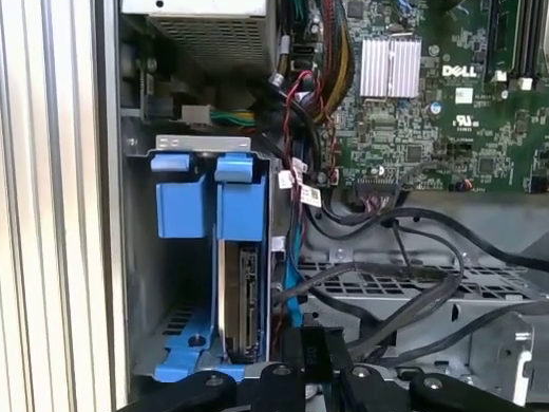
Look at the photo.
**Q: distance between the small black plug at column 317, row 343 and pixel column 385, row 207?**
0.208 m

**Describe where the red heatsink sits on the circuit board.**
The heatsink is silver rather than red, and it sits on the board to the left of the DELL lettering.

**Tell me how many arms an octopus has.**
An octopus has eight arms.

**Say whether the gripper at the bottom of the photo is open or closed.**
The gripper looks closed, or nearly so, with its black parts close together.

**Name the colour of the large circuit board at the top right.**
The circuit board is green.

